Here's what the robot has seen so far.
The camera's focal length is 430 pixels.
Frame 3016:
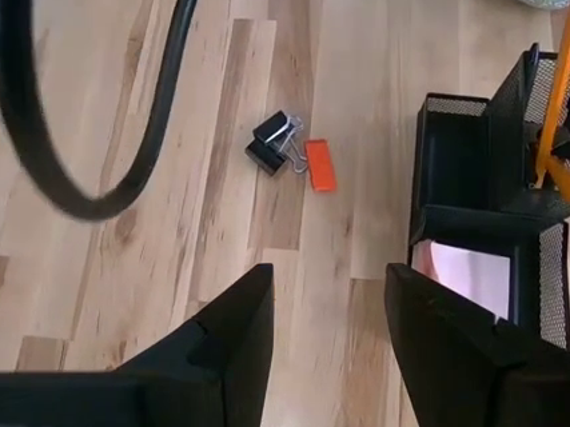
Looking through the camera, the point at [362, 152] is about 39.0 cm away.
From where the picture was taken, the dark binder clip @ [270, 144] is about 38.4 cm away.
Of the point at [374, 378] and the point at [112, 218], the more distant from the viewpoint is the point at [112, 218].
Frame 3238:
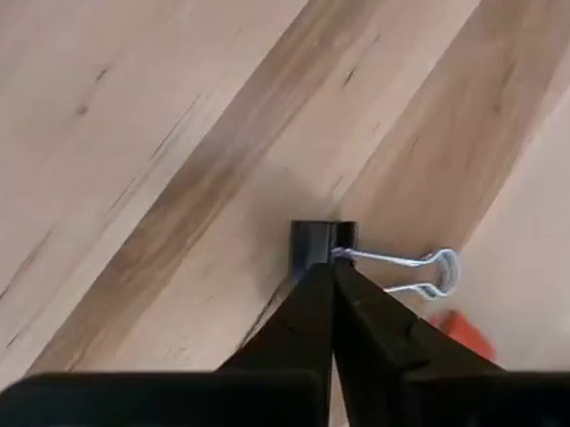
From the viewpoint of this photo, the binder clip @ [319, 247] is 13.0 cm away.
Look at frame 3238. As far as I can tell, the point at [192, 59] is 12.8 cm from the camera.
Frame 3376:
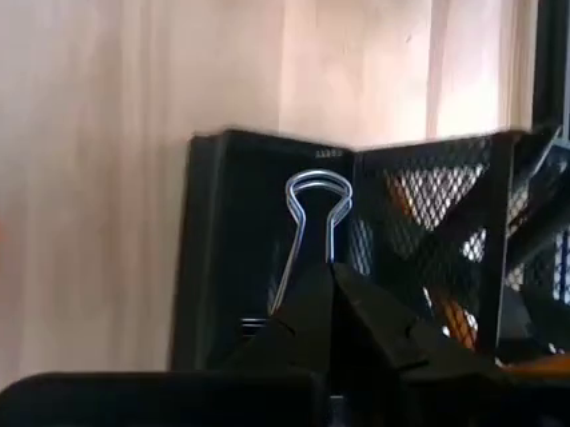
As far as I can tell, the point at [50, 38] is 14.4 cm from the camera.
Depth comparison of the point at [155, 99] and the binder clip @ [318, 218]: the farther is the binder clip @ [318, 218].
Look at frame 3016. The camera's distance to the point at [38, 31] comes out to 45.5 cm.
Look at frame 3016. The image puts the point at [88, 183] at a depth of 40.1 cm.
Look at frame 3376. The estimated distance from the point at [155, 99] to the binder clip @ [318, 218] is 8.1 cm.
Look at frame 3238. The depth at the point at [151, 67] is 12.6 cm.
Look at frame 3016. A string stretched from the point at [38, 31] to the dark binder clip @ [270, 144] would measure 28.6 cm.
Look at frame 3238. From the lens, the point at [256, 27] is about 13.1 cm away.
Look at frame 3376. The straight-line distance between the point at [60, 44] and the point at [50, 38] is 0.4 cm.
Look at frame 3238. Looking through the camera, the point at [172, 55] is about 12.7 cm away.
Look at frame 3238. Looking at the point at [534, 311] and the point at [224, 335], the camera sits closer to the point at [224, 335].
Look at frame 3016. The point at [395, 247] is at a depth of 36.5 cm.
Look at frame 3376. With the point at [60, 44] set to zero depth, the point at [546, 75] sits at 14.9 cm.
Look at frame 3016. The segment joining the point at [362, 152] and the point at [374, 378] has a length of 19.0 cm.
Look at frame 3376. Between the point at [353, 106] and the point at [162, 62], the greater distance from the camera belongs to the point at [353, 106].
